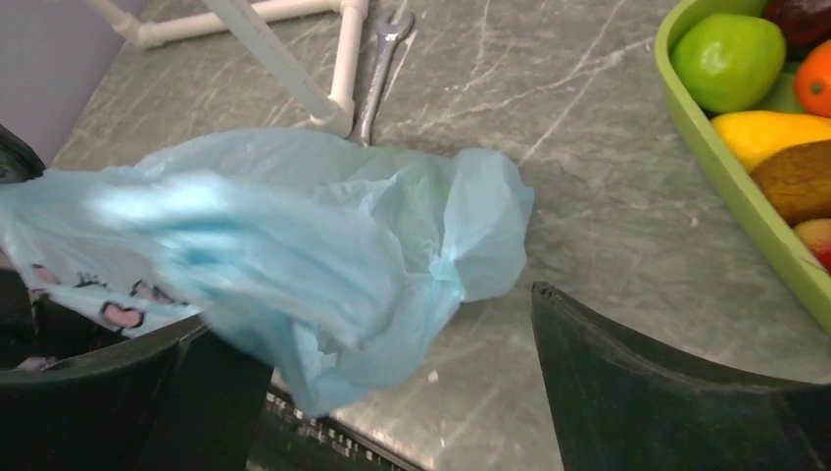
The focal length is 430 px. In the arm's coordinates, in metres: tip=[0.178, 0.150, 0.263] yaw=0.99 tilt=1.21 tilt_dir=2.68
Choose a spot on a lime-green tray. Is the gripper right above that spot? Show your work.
Lime-green tray: pixel (798, 267)
Spot straight below the gripper: (505, 341)
Gap right in the picture ≈ 0.200 m
Gap up in the picture ≈ 0.036 m
Picture right, in the arm's axes = (cos(yaw), sin(yaw)) = (cos(0.99), sin(0.99)) = (0.549, 0.836)
Picture up, in the arm's axes = (-sin(yaw), cos(yaw)) = (-0.836, 0.549)
Move = gap right · picture right + gap up · picture up = 0.200 · (0.549, 0.836) + 0.036 · (-0.836, 0.549) = (0.080, 0.187) m
New position = tip + move = (0.178, 0.150) + (0.080, 0.187) = (0.258, 0.337) m
Distance to move = √(0.080² + 0.187²) = 0.203 m
Lined up (within 0.02 m)? 0.203 ≥ 0.02, so no
